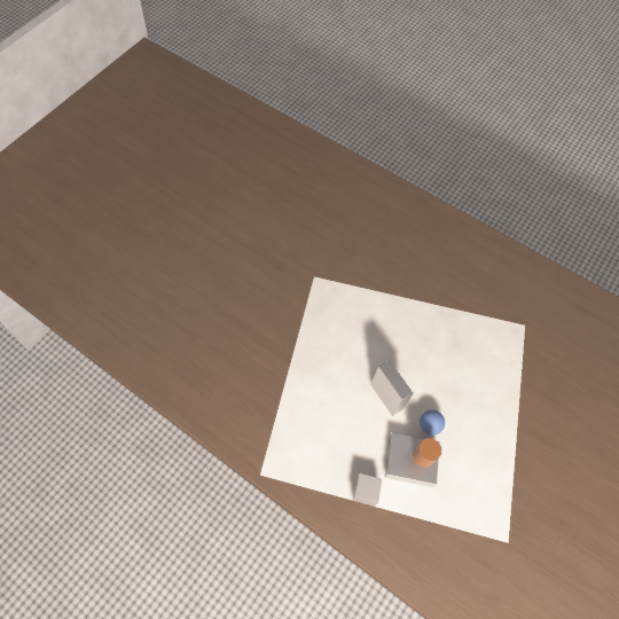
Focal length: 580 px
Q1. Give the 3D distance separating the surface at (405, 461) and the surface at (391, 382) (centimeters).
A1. 12

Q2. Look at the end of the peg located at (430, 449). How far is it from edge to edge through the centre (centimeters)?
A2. 3

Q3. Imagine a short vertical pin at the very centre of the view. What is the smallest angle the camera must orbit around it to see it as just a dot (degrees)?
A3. 27

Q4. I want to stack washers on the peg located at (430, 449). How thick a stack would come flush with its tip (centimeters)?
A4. 4

